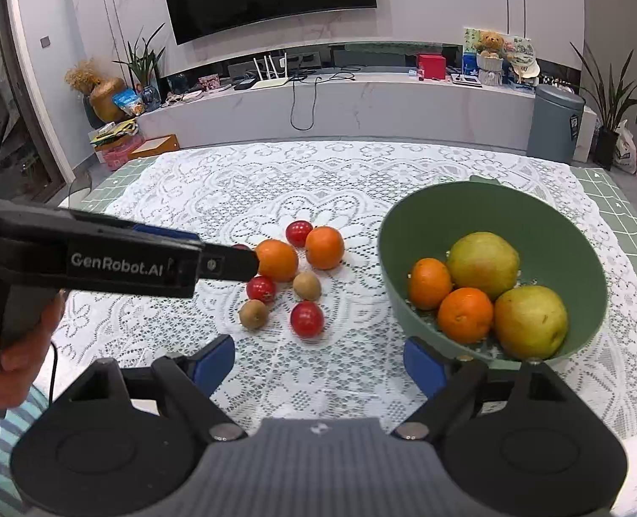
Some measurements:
If you stretched a string from the point at [283, 86] straight to the point at [329, 251], how long would it be (centimeters)?

146.4 centimeters

If you stretched a string from the point at [297, 73] straight to the point at [463, 15], how long would it be (centimeters)?

98.8 centimeters

If you stretched a string from the point at [380, 174] straight to the point at [289, 80], how long would it be (centimeters)?

137.9 centimeters

Distance of the point at [463, 15] from the lens (centimeters)?

114.5 centimeters

Tell me how far into the scene the point at [283, 86] sits, measured from the camera. In centimeters, please.

146.3 centimeters

Judge whether the point at [563, 348] lies more than 10 centimeters away from the camera. Yes or no?

Yes

